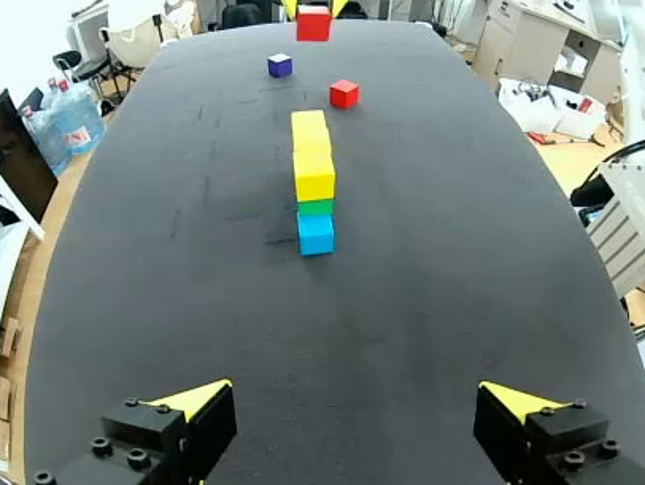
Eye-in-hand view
The purple cube @ [280, 65] and the red cube @ [312, 18]: which is further from the camera? Use a full sentence.
In this photo, of the purple cube @ [280, 65] and the red cube @ [312, 18], the more distant one is the purple cube.
Would the yellow cube @ [312, 166] make it through a 13 mm-wide passage? Yes or no?
no
